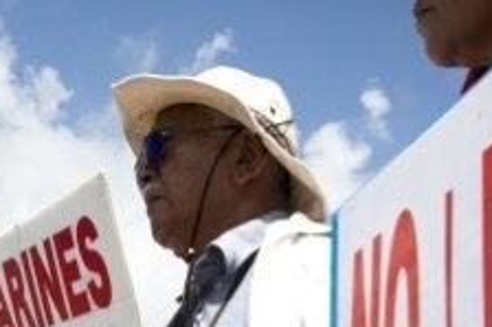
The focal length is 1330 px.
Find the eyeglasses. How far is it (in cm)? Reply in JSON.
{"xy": [163, 139], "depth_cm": 203.0}
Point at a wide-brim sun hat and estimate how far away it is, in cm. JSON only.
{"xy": [231, 104], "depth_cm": 192.7}
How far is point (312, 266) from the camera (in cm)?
175.2
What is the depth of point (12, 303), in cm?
205.4
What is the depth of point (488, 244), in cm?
123.6
